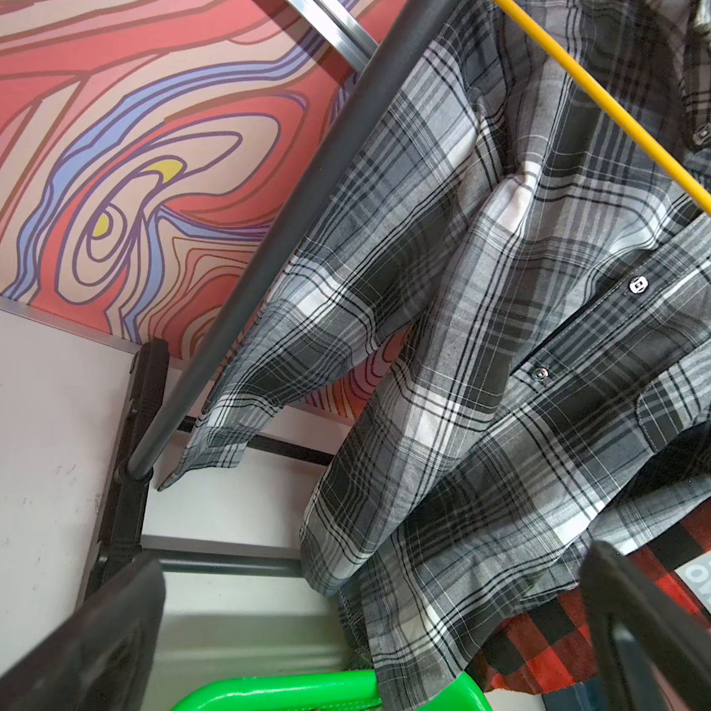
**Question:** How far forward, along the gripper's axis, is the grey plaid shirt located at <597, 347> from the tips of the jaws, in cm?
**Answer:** 23.0 centimeters.

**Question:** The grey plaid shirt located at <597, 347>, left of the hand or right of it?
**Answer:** Right.

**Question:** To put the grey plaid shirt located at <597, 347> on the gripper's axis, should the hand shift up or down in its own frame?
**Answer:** Down.

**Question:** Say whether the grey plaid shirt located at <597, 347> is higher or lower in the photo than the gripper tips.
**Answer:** Higher.

